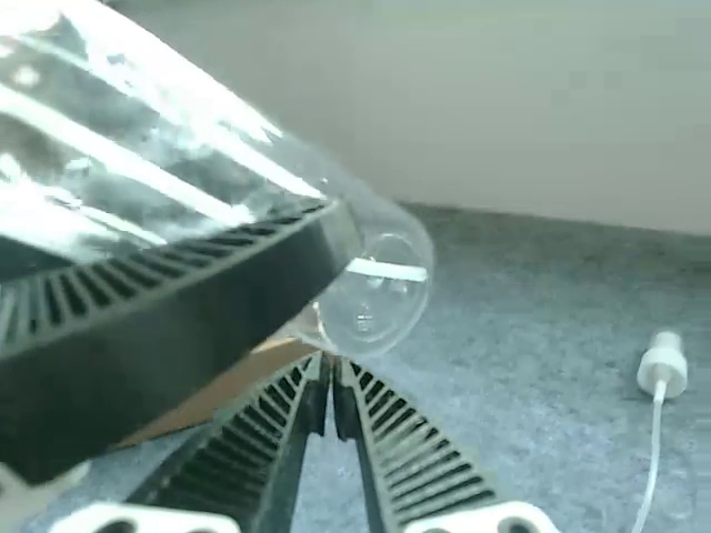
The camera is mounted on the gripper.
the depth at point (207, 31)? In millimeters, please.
~581 mm
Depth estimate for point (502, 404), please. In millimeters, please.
~278 mm
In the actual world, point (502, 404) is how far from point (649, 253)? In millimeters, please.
~200 mm
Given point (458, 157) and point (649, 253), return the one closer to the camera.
point (649, 253)
